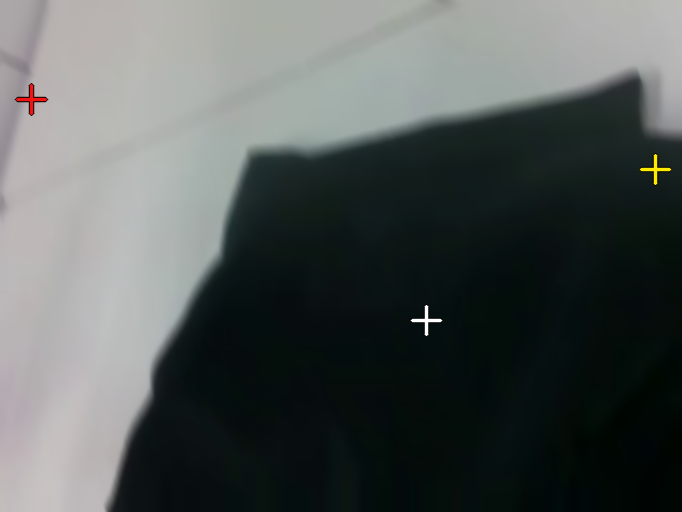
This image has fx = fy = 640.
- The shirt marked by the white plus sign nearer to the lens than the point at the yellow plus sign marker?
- no
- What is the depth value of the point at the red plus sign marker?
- Its depth is about 75cm.
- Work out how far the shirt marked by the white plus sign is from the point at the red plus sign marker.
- I'd say 66cm.
